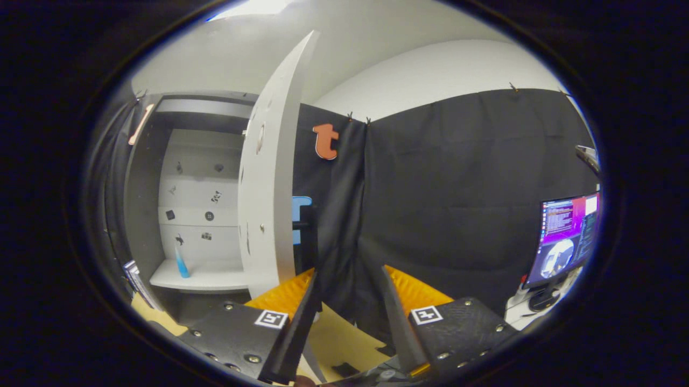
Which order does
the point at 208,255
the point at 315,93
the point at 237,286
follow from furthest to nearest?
the point at 315,93, the point at 208,255, the point at 237,286

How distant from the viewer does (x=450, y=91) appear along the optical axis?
78.9cm

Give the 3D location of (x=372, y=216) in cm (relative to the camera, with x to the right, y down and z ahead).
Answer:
(14.6, 11.6, 110.7)

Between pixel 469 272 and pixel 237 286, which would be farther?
pixel 469 272

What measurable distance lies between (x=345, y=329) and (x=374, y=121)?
4.795ft

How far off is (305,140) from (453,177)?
0.87 metres

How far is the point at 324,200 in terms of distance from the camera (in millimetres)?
1107

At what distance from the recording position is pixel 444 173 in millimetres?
771

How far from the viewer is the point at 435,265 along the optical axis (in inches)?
29.28

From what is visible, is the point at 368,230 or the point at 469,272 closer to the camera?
the point at 469,272

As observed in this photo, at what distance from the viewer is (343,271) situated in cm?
117.8

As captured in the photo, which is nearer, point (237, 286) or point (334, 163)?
point (237, 286)

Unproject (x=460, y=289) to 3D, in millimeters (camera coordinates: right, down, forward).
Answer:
(531, 490, 611)

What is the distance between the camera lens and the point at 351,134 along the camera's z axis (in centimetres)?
120.0

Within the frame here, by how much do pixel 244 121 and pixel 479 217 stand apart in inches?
40.12

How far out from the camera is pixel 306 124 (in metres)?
1.01

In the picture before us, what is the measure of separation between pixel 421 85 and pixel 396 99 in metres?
0.25

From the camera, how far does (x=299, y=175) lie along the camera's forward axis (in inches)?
39.61

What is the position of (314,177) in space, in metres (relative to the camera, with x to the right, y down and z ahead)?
(-0.215, -0.160, 1.059)

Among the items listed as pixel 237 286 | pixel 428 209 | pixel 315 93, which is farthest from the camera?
pixel 315 93

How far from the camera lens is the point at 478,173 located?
633 millimetres

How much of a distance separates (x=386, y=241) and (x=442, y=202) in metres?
0.42

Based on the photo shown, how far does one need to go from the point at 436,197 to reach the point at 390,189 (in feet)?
0.97
